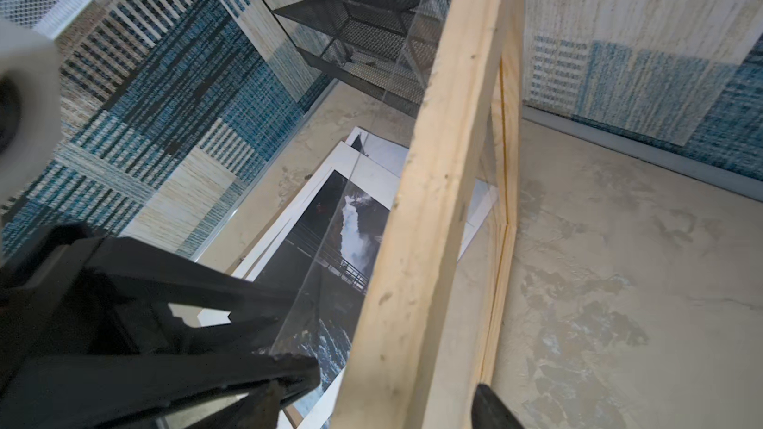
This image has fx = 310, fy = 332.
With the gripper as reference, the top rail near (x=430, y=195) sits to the right.
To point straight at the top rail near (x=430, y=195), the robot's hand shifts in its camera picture up.
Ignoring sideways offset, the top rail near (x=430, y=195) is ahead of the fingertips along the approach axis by 1 inch.
